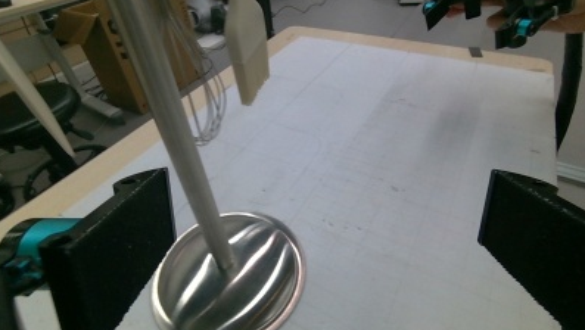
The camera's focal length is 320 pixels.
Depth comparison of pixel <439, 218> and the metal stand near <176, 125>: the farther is pixel <439, 218>.
